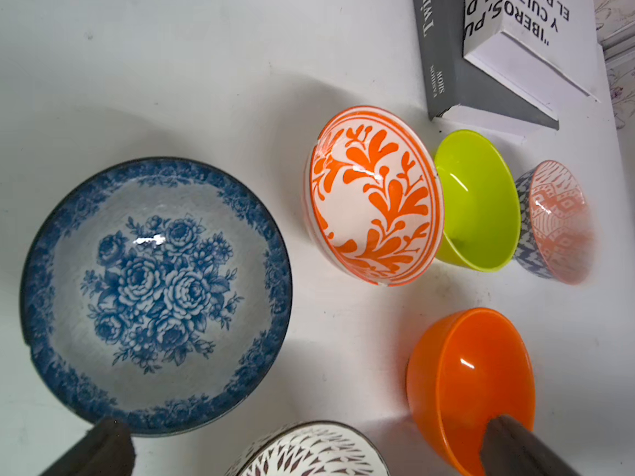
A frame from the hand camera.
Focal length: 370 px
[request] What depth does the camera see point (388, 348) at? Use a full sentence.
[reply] Relative to the camera, point (388, 348) sits at a depth of 303 mm.
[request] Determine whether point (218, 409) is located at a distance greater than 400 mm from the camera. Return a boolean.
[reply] false
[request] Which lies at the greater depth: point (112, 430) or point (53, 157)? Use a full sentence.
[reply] Out of point (112, 430) and point (53, 157), the one further from the camera is point (53, 157).
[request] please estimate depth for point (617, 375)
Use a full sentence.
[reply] The camera depth at point (617, 375) is 494 mm.
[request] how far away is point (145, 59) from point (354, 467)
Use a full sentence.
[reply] As the crow flies, point (354, 467) to point (145, 59) is 272 mm.
